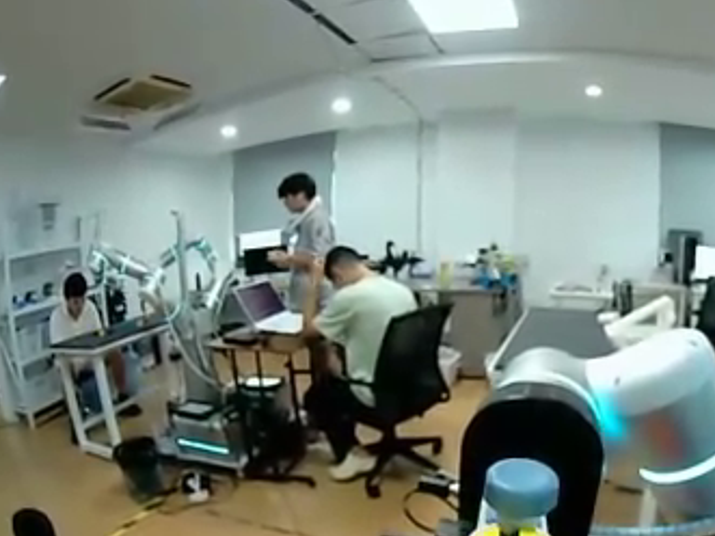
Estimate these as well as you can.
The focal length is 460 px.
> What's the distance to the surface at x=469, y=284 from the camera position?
358.1 centimeters
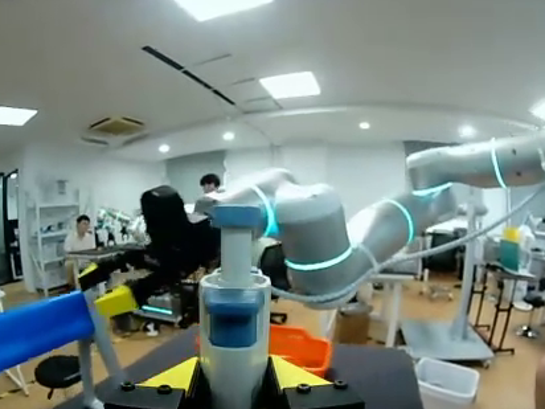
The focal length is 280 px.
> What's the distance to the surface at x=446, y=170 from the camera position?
50.8 centimeters
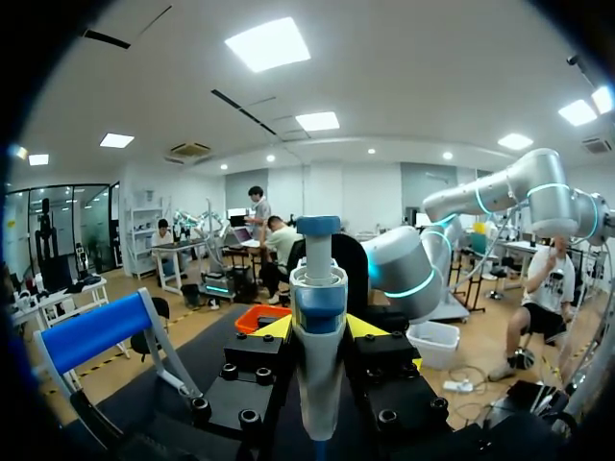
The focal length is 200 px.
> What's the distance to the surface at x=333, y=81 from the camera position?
173.5 centimeters
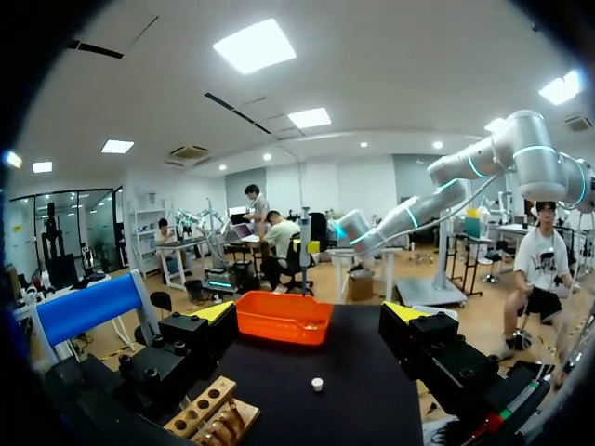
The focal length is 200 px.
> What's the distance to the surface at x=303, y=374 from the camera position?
36.3 centimeters
